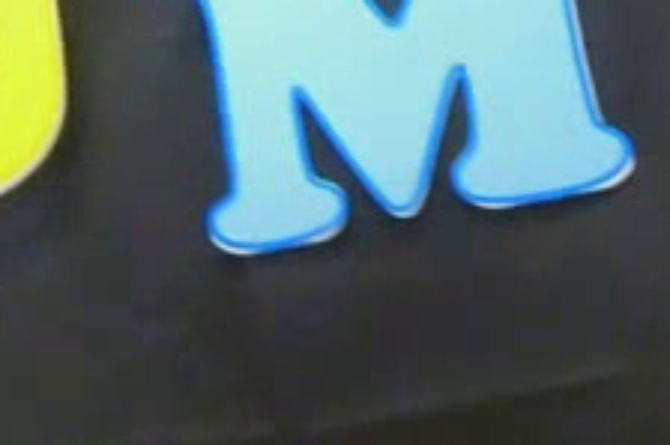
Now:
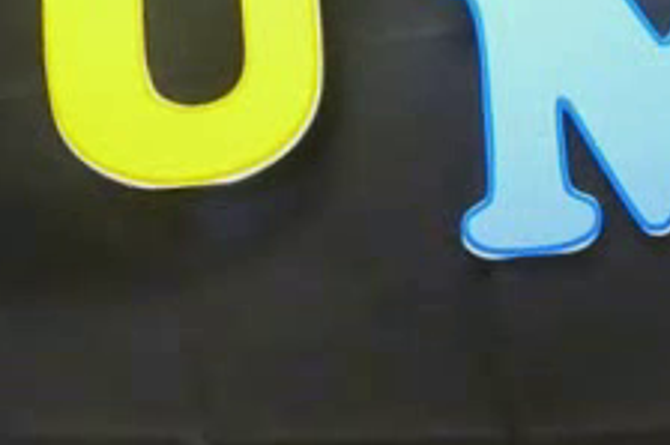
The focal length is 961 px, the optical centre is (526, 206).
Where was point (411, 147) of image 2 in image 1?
[155, 149]
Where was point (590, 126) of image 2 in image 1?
[327, 114]
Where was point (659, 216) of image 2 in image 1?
[403, 198]
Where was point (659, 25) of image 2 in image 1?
[387, 8]
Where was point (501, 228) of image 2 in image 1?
[247, 222]
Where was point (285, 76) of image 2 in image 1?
[29, 88]
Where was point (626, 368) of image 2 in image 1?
[385, 352]
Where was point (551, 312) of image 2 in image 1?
[306, 302]
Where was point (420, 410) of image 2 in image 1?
[189, 413]
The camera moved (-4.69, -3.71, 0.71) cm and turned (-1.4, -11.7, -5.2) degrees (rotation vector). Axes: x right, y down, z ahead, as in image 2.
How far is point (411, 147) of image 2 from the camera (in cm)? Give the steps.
In image 1: (155, 149)
Lens distortion: too large to triangulate
Depth by eye ≈ 77.1 cm
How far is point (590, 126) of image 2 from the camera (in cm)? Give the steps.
In image 1: (327, 114)
Lens distortion: too large to triangulate
Depth by eye ≈ 74.9 cm
